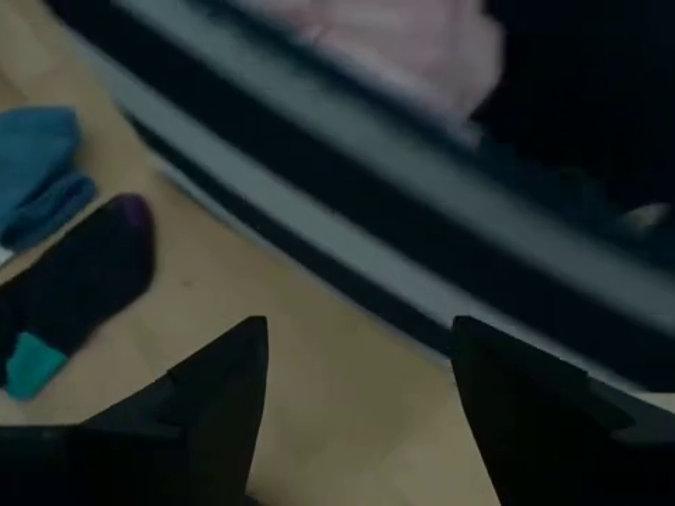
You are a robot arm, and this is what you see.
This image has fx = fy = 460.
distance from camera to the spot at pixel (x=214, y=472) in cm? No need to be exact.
7
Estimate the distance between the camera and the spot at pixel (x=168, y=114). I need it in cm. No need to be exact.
27
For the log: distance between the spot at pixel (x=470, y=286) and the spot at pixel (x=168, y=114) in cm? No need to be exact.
19
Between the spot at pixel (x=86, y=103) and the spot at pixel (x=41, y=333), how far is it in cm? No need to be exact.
22
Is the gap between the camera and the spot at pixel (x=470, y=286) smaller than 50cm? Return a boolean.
True
